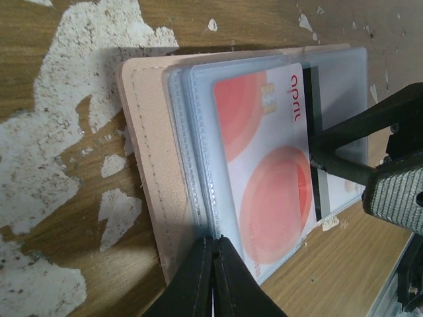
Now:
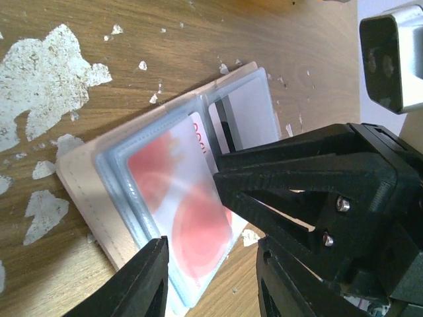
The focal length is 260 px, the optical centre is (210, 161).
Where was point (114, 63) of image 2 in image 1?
[180, 24]
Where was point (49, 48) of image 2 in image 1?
[106, 13]
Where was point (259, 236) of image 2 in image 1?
[339, 219]
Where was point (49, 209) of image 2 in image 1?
[122, 210]
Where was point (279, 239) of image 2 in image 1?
moved
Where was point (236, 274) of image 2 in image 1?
[314, 262]
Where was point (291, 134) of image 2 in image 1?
[375, 97]
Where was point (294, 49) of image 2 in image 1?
out of view
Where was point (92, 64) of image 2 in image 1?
[155, 29]
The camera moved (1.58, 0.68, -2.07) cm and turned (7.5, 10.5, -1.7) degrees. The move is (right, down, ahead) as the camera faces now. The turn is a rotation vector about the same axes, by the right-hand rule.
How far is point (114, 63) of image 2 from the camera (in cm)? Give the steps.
Match in image 1: (180, 24)
Lens distortion: small
Without the rotation = (180, 24) rotated by (-7.5, -10.5, 1.7) degrees = (137, 59)
Parallax in x = 137 − 114 = 23 px
Pixels from centre = 137 − 210 = -73 px
Depth = (focal length × move right − pixels from centre × move ahead) ÷ parallax = (260 × 1.58 − (-73) × (-2.07)) ÷ 23 = (410.8 − 151.11) ÷ 23 = 259.69 ÷ 23 = 11.3 cm
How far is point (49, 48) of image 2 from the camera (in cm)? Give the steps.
Match in image 1: (106, 13)
Lens distortion: small
Without the rotation = (106, 13) rotated by (-7.5, -10.5, 1.7) degrees = (59, 40)
Parallax in x = 59 − 49 = 10 px
Pixels from centre = 59 − 210 = -151 px
Depth = (focal length × move right − pixels from centre × move ahead) ÷ parallax = (260 × 1.58 − (-151) × (-2.07)) ÷ 10 = (410.8 − 312.57) ÷ 10 = 98.23 ÷ 10 = 9.8 cm
